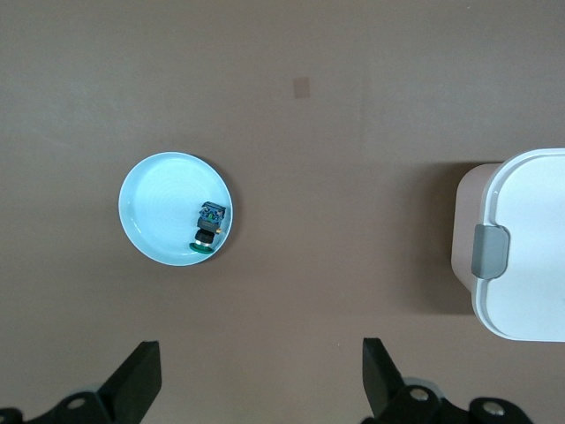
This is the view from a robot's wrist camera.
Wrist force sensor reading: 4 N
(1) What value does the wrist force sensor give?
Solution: 4 N
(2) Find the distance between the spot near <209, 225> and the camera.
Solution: About 53.2 cm
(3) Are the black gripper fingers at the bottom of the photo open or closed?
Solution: Open, spread apart.
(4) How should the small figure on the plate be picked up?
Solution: Gently, without tipping the plate.
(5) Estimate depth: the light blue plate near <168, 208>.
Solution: About 56.2 cm
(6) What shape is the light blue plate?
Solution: The plate is round.
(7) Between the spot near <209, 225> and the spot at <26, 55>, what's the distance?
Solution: About 39.0 cm
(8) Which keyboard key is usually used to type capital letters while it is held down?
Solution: The Shift key.
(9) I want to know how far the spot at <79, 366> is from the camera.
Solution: About 62.8 cm
